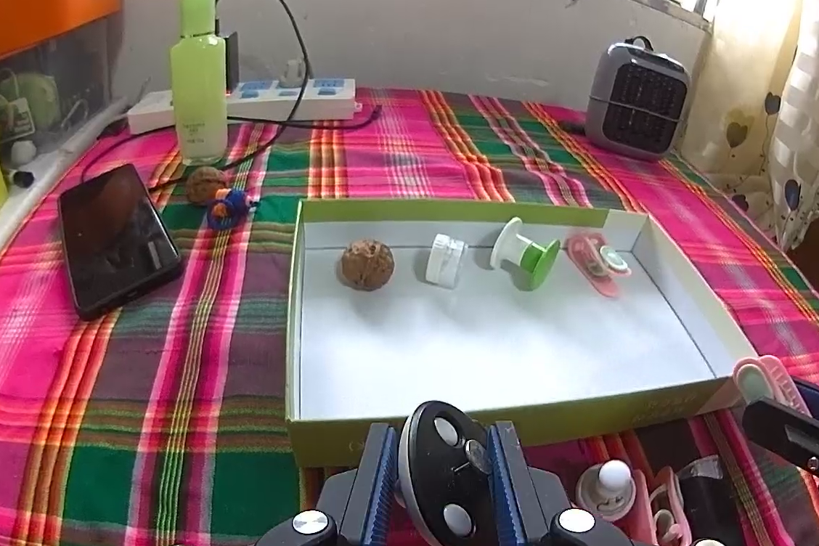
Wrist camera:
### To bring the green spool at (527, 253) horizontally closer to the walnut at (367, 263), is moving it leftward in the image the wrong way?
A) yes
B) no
B

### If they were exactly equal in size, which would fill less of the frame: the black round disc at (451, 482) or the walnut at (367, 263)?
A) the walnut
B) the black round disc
A

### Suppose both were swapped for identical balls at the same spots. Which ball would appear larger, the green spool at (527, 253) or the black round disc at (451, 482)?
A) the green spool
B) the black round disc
B

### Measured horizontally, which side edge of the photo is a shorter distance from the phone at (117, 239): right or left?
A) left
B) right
A

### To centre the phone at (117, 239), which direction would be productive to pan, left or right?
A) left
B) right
A

